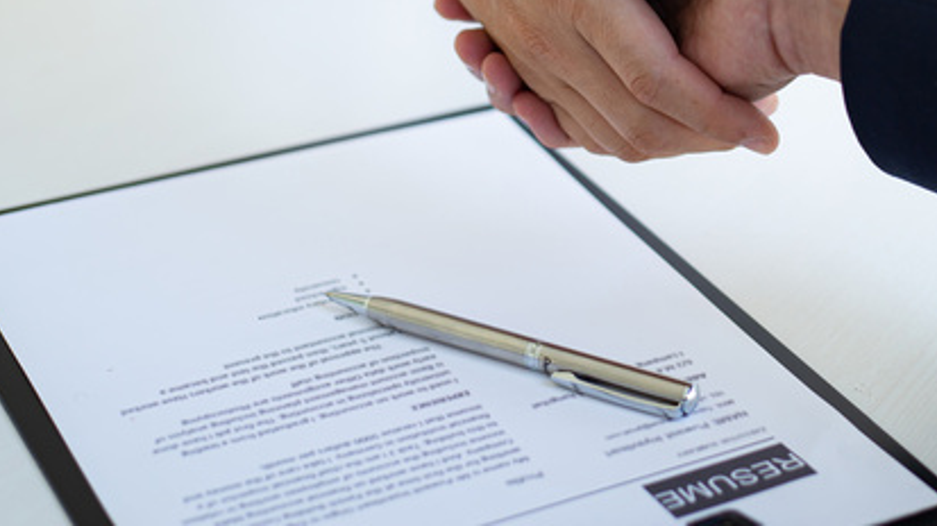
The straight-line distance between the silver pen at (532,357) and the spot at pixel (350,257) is 4 inches.
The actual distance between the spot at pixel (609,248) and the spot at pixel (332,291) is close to 4 inches.
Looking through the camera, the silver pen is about 31 inches away.
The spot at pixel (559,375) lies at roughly 31 inches from the camera.
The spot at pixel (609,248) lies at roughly 34 inches from the camera.
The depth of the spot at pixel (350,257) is 34 inches.
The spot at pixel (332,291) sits 33 inches from the camera.
